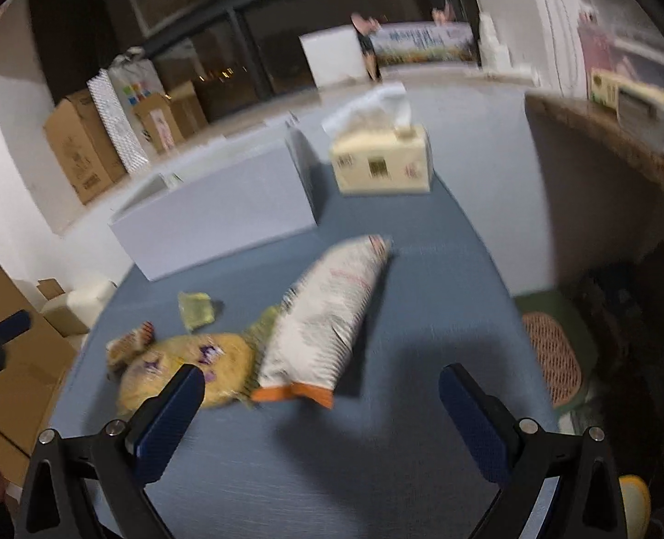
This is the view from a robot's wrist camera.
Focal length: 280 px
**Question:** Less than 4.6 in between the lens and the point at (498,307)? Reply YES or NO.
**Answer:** NO.

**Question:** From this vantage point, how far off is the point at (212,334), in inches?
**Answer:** 9.5

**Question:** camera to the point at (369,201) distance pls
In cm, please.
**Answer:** 38.2

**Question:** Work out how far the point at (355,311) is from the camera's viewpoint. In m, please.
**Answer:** 0.188

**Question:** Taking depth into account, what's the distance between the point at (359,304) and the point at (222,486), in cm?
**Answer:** 16.9

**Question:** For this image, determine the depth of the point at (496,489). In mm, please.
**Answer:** 109

